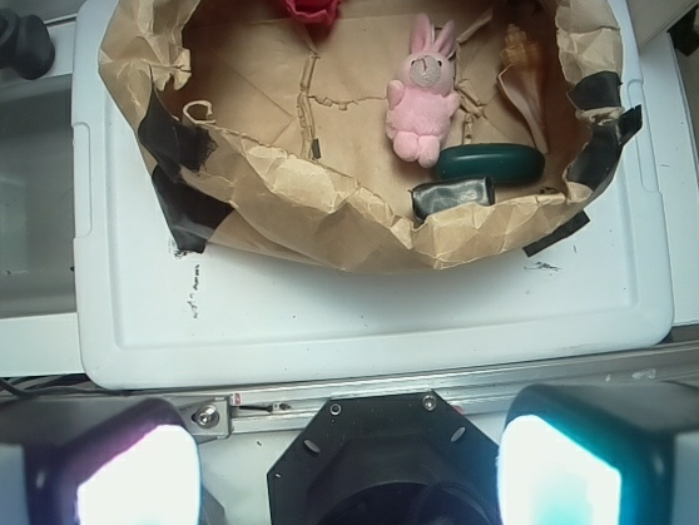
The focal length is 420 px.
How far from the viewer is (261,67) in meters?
0.286

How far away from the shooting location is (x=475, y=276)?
28.9 centimetres

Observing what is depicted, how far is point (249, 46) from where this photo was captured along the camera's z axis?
286mm

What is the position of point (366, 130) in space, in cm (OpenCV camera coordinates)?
(1.2, -9.0, 28.4)

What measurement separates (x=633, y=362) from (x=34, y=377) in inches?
17.38

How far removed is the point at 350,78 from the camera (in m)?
0.287

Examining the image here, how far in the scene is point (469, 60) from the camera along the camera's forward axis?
0.287 metres

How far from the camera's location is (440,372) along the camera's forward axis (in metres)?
0.284

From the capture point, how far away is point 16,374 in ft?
0.937

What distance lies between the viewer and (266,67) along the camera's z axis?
28.6 centimetres

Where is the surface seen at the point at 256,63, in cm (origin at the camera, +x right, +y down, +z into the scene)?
(-6.5, -13.9, 28.6)

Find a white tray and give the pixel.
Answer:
(367, 320)
